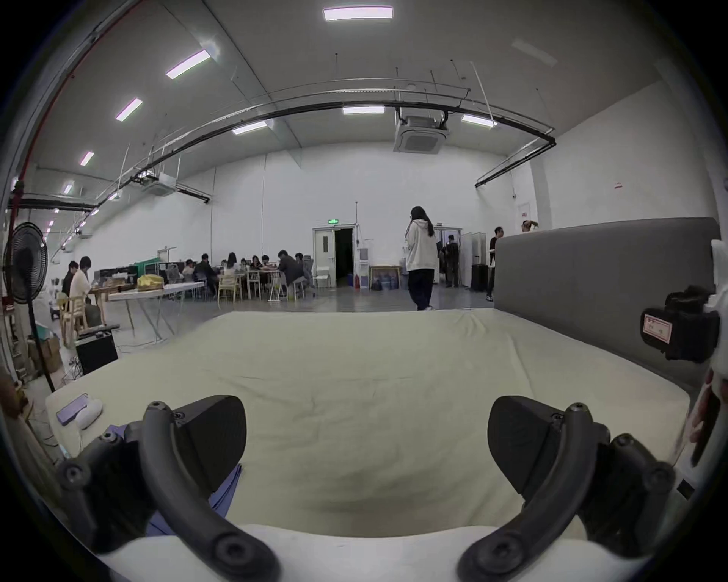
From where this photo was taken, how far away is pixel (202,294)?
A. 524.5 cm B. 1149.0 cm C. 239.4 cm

A.

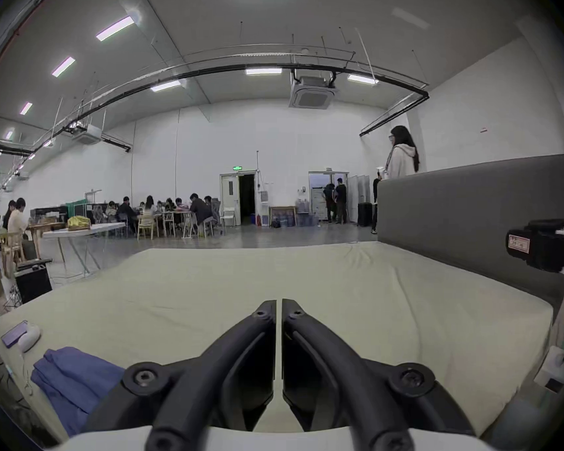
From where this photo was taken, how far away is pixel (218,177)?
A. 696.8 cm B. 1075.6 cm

A.

